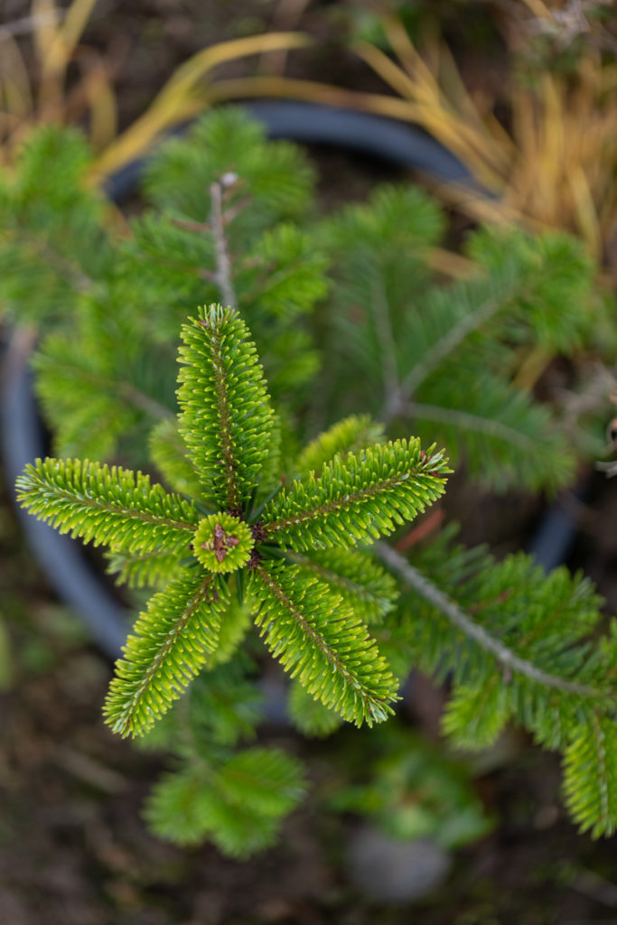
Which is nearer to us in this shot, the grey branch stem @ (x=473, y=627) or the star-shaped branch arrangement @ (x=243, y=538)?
the star-shaped branch arrangement

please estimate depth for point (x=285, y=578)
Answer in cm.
approximately 33.7 cm

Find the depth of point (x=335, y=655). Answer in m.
approximately 0.322 m

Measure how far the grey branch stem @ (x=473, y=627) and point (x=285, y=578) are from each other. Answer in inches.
approximately 3.7 in

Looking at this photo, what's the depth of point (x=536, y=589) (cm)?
approximately 39.6 cm

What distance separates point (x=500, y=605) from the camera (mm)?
approximately 396 mm

